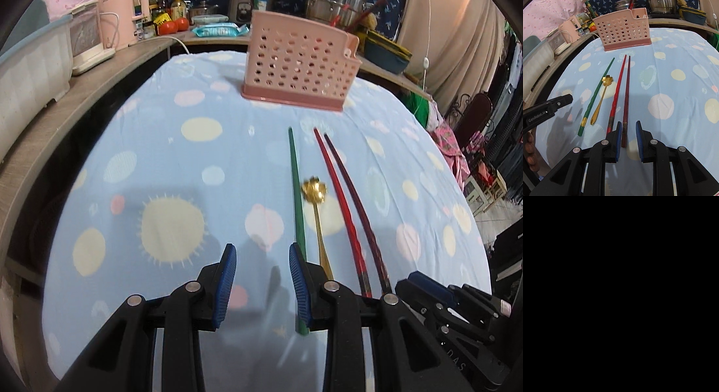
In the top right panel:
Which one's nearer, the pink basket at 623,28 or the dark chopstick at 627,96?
the dark chopstick
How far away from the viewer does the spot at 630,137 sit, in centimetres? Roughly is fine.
13 centimetres
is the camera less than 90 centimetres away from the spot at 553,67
yes
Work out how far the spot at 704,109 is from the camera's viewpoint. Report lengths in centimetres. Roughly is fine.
11 centimetres
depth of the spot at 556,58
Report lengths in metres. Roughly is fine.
0.51 metres
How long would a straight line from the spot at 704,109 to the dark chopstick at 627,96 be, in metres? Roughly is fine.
0.15 metres
